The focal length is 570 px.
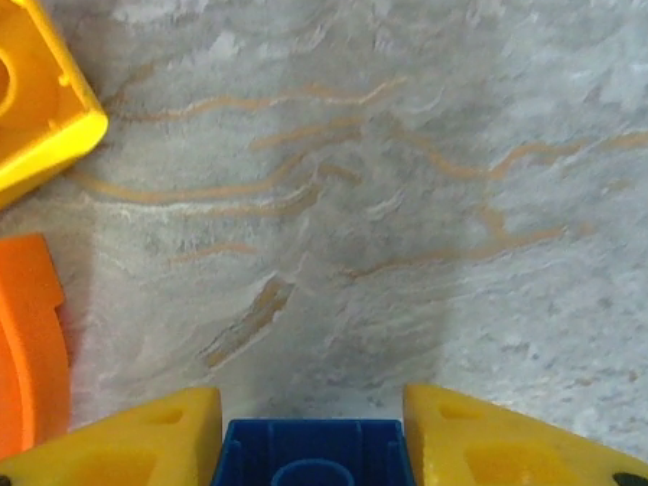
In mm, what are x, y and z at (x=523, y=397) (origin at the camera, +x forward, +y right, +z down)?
(115, 40, 31)

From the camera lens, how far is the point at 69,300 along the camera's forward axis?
0.117 metres

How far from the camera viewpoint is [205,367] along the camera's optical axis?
118 mm

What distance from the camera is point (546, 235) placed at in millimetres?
111

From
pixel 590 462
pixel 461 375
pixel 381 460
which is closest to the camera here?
pixel 590 462

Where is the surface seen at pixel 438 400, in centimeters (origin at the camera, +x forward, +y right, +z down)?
(8.7, 1.7, 2.3)

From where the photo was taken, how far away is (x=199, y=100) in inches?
4.36

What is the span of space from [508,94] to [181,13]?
2.62 inches

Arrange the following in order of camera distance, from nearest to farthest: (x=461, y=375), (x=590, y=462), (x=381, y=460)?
(x=590, y=462), (x=381, y=460), (x=461, y=375)

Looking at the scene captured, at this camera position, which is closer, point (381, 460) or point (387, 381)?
point (381, 460)

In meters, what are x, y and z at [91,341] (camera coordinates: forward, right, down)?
(0.118, -0.049, 0.021)

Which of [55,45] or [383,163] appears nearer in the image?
[55,45]

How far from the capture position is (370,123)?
0.361 ft

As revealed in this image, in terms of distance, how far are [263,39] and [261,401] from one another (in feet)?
0.241

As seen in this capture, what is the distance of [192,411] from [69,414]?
0.051m

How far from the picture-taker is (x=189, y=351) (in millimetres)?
117

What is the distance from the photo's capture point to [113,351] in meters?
0.118

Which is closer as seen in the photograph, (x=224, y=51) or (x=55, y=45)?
(x=55, y=45)

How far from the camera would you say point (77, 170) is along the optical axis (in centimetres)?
11.4

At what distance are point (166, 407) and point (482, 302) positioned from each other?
0.063 meters

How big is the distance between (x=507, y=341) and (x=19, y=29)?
0.349ft

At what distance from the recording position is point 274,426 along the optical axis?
0.098 meters

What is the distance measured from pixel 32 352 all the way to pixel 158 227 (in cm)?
3.3
